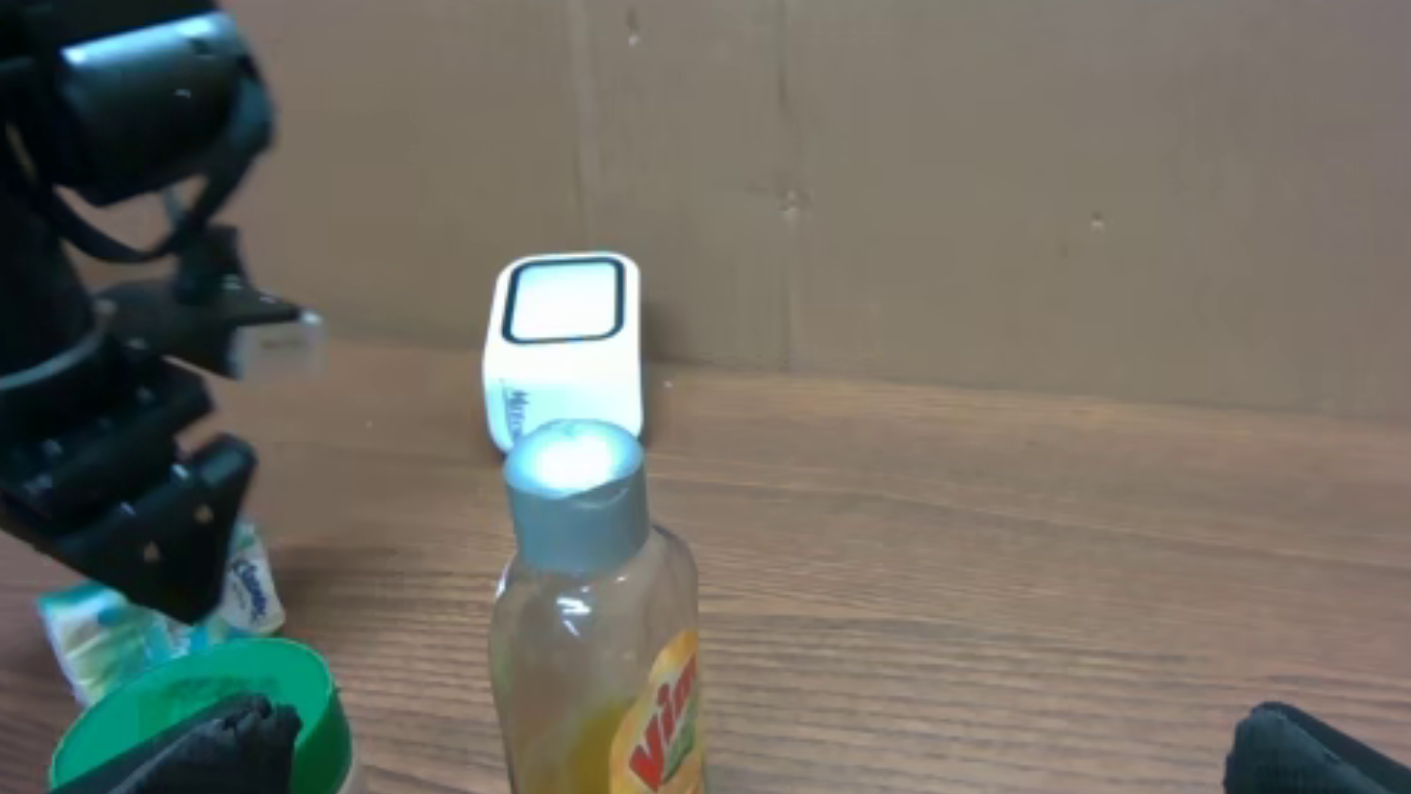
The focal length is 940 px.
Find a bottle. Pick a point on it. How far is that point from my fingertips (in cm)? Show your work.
Where the fingertips would meet: at (780, 747), depth ≈ 9.5 cm
Bottle: at (595, 642), depth ≈ 21.1 cm
Ahead = object depth - fingertip depth = 21.1 - 9.5 = 11.6 cm
Right of the fingertips ≈ -4.2 cm
Down from the fingertips ≈ 1.9 cm
Straight-line distance = √(ahead² + right² + down²) = √(11.6² + (-4.2)² + 1.9²) = 12.5 cm
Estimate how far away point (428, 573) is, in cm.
44.9
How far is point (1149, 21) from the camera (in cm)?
51.4
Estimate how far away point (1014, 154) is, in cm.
56.3
